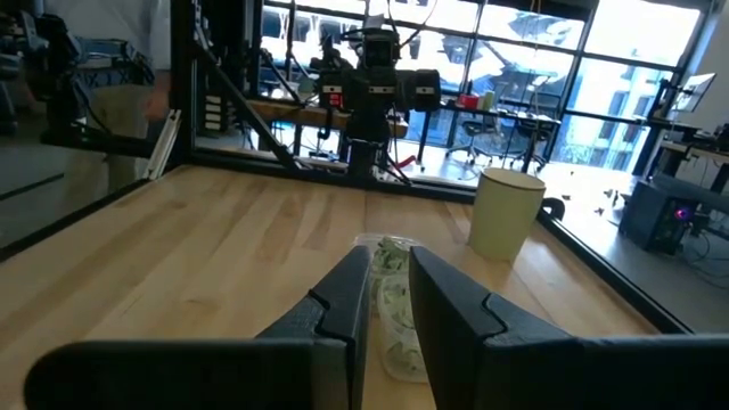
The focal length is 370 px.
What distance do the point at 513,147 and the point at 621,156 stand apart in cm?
132.7

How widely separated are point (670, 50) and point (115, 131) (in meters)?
5.277

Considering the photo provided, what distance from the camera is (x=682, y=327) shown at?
0.408 m

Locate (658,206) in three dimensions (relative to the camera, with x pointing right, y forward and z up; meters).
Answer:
(2.408, 2.982, -0.033)

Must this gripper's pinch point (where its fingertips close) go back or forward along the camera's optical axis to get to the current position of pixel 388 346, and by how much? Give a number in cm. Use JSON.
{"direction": "forward", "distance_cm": 18.8}

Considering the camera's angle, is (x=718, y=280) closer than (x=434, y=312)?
No

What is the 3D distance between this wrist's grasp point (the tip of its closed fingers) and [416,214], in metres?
0.573

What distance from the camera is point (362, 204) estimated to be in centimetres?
68.1

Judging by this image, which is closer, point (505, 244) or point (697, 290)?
point (505, 244)

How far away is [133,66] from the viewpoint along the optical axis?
0.806 meters

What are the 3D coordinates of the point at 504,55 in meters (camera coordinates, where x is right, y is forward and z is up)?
(1.570, 4.086, 1.629)

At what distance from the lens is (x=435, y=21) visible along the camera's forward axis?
4.003 meters

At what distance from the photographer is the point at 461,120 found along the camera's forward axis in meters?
4.166

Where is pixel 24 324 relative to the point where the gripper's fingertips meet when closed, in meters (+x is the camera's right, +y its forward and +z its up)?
(-0.287, 0.193, -0.081)

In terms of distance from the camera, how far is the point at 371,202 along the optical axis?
0.701m

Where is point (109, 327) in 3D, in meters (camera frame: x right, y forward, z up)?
(-0.213, 0.312, -0.106)

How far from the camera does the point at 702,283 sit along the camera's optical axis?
2.611 metres

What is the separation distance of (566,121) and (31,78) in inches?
186.40

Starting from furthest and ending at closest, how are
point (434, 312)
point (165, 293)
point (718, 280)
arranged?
point (718, 280) → point (165, 293) → point (434, 312)

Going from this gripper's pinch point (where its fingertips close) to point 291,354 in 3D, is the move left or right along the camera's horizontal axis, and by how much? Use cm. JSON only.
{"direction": "left", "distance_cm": 1.7}

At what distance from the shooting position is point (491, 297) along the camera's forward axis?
7.5cm

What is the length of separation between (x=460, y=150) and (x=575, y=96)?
1.443m

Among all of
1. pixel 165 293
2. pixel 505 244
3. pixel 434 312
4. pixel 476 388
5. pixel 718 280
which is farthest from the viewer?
pixel 718 280

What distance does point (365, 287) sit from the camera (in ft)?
0.262

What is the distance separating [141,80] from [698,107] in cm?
452.6

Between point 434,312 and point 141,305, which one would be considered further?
point 141,305

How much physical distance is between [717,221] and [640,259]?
782 mm
